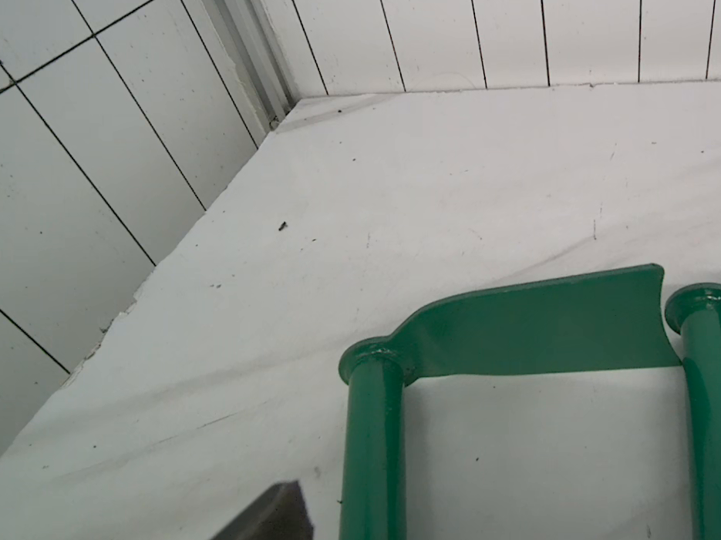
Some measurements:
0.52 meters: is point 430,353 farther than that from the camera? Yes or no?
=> no
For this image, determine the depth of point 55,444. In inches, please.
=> 11.3
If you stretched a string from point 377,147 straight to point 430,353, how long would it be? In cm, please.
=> 18.8
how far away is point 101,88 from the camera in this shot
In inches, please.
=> 15.3
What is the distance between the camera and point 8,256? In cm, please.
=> 34.9
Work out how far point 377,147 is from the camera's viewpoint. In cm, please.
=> 37.7
